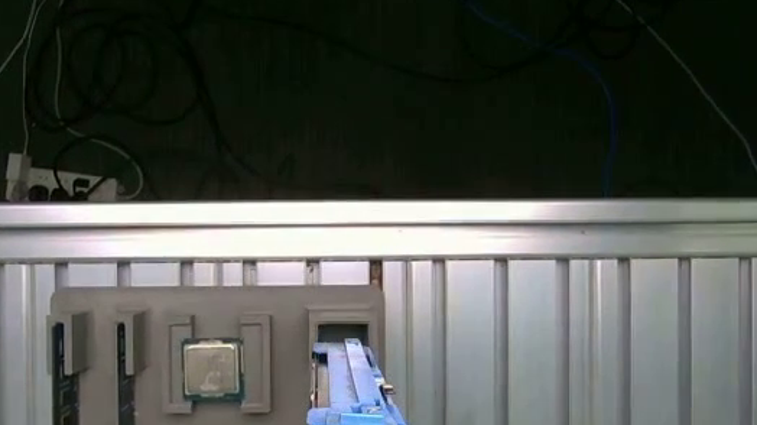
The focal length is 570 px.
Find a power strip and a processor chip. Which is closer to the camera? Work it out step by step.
Power strip: pixel (29, 184), depth ≈ 118.3 cm
Processor chip: pixel (213, 372), depth ≈ 34.1 cm
Depths: 34.1 < 118.3
Closer to the camera: processor chip
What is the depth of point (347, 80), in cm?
120.5
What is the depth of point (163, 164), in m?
1.202
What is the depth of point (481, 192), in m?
1.217
